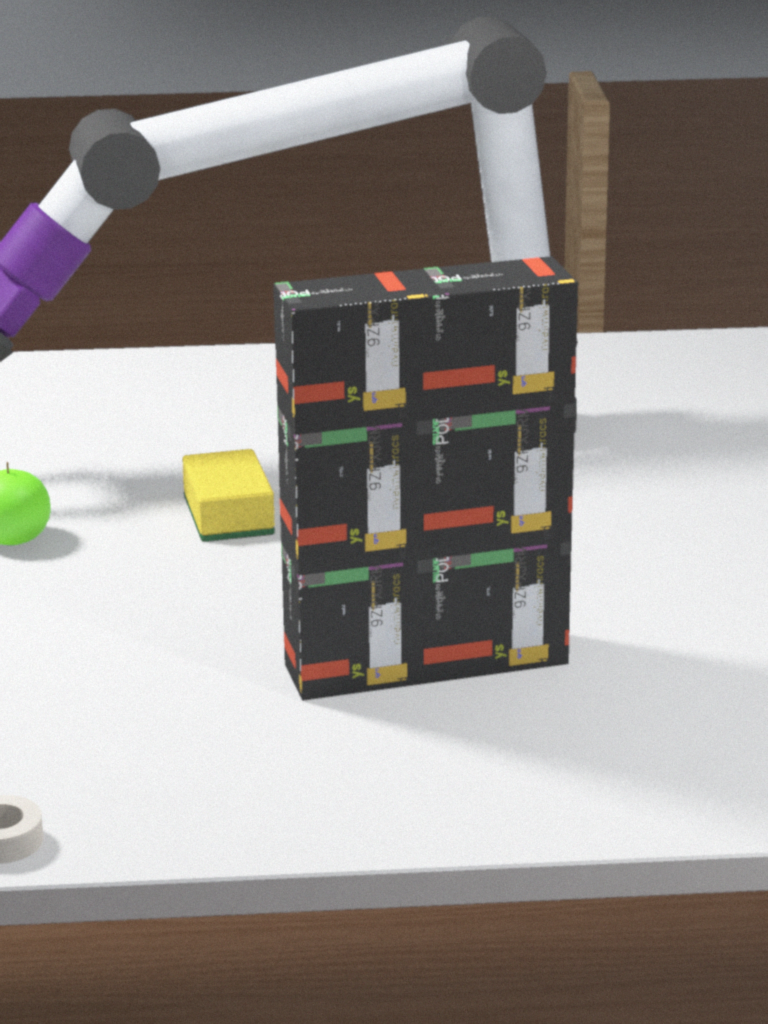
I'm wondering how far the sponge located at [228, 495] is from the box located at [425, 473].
The segment joining the box located at [425, 473] and the sponge located at [228, 495] has a length of 0.33 meters.
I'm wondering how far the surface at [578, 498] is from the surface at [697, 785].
The segment joining the surface at [697, 785] and the surface at [578, 498] has a length of 0.47 meters.
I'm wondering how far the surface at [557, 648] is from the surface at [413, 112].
The segment joining the surface at [413, 112] and the surface at [557, 648] has a length of 0.51 meters.
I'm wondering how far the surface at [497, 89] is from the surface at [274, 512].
The segment joining the surface at [274, 512] and the surface at [497, 89] has a length of 0.40 meters.
